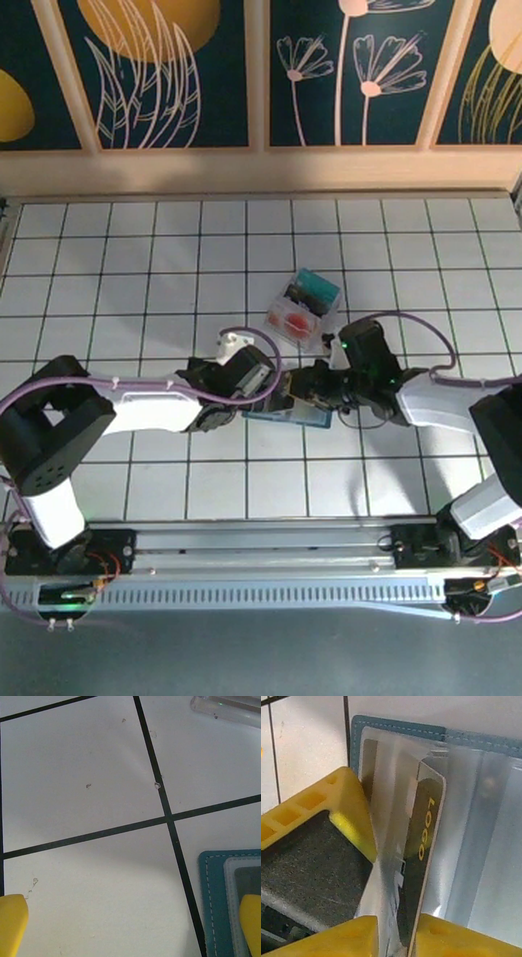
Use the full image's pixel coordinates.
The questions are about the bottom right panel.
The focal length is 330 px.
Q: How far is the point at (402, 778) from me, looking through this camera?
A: 11.9 cm
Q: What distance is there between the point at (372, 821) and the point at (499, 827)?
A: 5.4 cm
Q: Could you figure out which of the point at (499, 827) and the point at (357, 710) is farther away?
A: the point at (357, 710)
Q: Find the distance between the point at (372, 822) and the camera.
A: 13.8 cm
